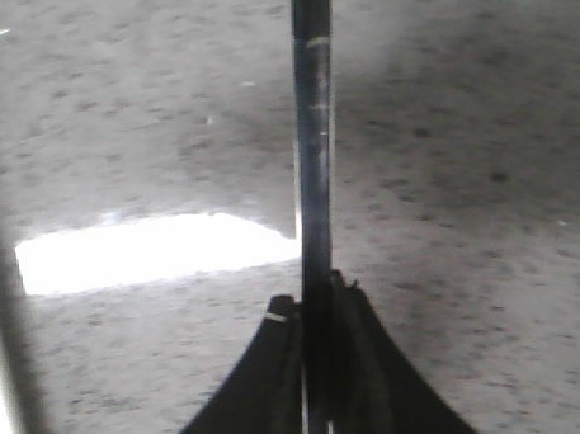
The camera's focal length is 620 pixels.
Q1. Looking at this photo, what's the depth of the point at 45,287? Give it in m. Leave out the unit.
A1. 0.205

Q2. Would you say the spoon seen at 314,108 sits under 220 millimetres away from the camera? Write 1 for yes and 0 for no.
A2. 1

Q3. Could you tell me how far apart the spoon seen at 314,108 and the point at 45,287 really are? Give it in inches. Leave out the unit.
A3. 5.4

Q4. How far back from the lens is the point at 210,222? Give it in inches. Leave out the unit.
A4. 7.8

